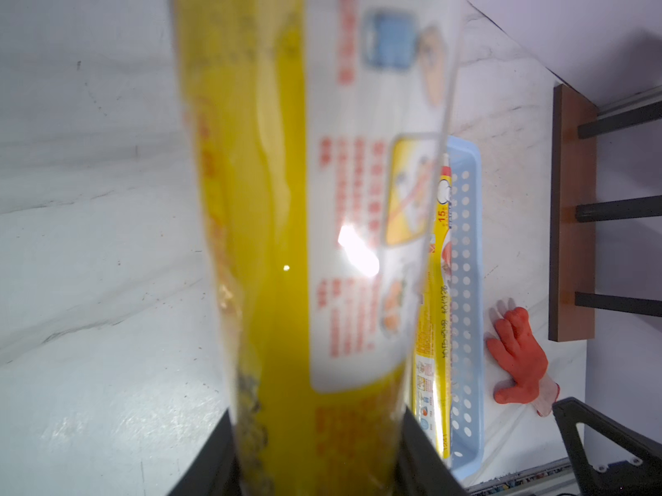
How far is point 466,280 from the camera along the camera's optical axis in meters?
0.326

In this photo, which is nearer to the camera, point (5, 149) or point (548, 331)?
point (5, 149)

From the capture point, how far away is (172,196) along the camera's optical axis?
0.247m

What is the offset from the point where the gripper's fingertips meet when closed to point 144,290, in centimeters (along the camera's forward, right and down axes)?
(13.9, -15.8, -1.5)

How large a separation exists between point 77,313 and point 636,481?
16.25 inches

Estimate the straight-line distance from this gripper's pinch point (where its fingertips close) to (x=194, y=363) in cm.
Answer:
20.5

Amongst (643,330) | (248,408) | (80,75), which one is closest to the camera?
(248,408)

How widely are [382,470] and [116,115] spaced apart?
296mm

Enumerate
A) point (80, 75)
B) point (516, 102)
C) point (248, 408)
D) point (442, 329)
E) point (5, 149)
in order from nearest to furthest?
point (248, 408), point (5, 149), point (80, 75), point (442, 329), point (516, 102)

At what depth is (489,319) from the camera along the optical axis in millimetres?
456

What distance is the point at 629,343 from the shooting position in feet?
1.888

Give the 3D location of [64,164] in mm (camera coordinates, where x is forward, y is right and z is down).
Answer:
(212, -210, -62)

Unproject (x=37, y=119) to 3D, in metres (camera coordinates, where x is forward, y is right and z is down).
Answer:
(0.205, -0.226, -0.092)

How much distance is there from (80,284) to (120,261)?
0.101 ft

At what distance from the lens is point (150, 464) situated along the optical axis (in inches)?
9.27

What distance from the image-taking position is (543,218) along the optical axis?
21.33 inches

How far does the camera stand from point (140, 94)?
236 mm

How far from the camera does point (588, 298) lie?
1.815ft

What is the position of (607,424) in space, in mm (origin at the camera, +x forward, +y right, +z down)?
(192, 184, 110)

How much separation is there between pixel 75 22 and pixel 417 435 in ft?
1.134

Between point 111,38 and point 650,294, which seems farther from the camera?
point 650,294

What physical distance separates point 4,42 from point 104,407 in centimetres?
27.2

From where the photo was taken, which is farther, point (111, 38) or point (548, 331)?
point (548, 331)

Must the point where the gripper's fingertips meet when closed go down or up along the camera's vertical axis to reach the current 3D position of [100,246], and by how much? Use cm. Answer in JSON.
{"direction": "up", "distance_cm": 5.1}

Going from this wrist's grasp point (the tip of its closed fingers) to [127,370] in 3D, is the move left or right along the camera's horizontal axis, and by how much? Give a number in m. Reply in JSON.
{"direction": "left", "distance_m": 0.168}

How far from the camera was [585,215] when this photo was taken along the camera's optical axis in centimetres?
57.0

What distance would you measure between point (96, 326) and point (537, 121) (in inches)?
28.60
